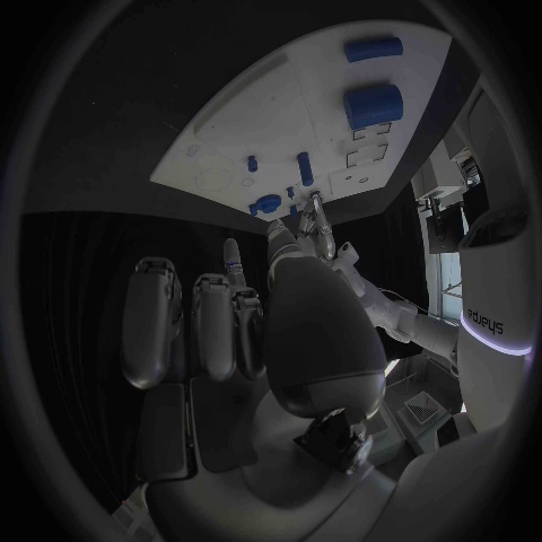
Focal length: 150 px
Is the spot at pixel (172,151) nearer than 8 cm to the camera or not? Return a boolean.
false
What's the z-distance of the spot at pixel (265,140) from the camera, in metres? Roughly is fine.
about 0.16 m
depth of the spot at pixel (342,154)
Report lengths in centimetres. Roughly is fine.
about 21 cm
